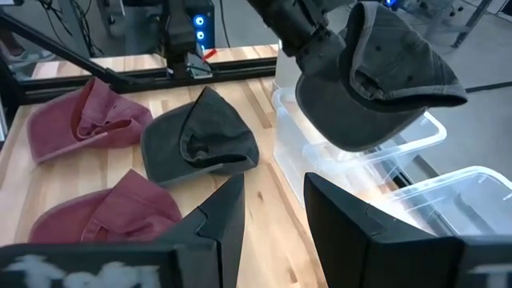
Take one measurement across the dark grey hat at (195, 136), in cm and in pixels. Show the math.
Actual size ≈ 21.2 cm
Edge pixels: (141, 150), (244, 124)
Size in the image = √((244 − 141)² + (150 − 124)²) = 106 px
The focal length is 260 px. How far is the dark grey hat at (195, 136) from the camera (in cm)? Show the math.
Depth = focal length × actual size ÷ size in the image = 260 × 21.2 ÷ 106 = 52.0 cm
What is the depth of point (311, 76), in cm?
31.1
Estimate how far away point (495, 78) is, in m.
2.749
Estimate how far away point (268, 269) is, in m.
0.392
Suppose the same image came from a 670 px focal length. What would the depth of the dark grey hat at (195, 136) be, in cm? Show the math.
Depth = focal length × actual size ÷ size in the image = 670 × 21.2 ÷ 106 = 134.0 cm
